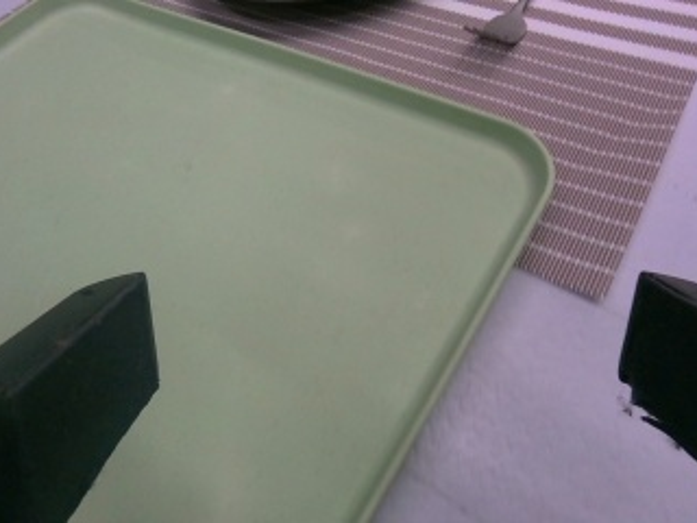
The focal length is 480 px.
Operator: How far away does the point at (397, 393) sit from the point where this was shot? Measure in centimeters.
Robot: around 17.5 cm
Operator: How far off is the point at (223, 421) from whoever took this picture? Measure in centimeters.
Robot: around 17.8 cm
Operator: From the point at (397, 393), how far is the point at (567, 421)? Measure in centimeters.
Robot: around 6.0 cm
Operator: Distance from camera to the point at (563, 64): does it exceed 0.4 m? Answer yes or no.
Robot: no
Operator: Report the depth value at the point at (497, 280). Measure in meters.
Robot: around 0.182 m
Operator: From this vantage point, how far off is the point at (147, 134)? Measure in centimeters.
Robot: around 26.5 cm
